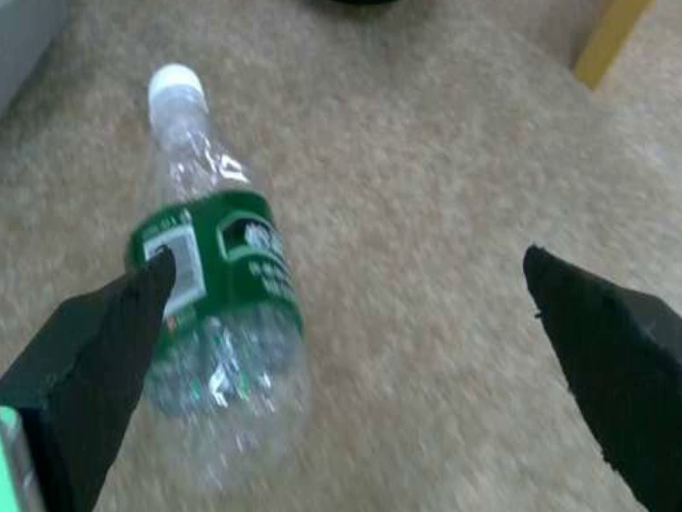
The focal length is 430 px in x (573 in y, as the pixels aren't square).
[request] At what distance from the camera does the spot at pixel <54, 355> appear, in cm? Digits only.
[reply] 7.5
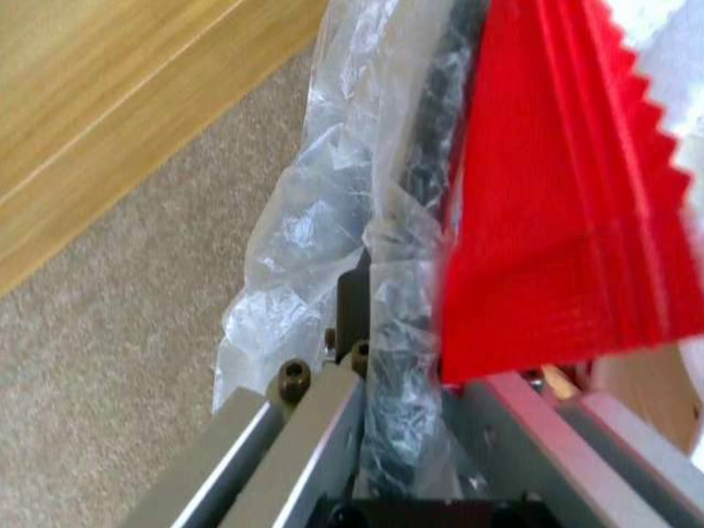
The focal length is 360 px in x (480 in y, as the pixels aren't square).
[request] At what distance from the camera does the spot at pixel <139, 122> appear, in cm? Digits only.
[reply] 30.1
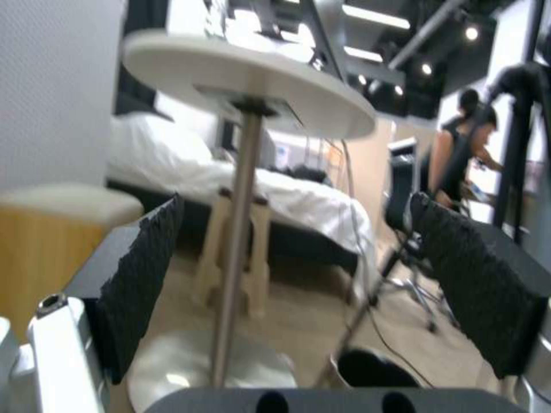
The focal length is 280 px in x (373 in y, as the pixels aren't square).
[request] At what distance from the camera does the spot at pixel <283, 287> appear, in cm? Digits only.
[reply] 193.2
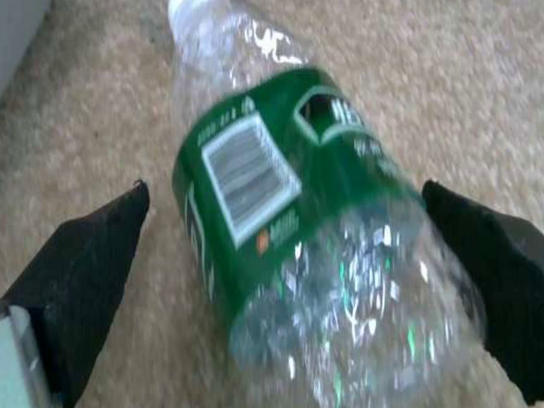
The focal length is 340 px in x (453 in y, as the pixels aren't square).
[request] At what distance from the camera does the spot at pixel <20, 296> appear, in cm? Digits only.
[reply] 7.0
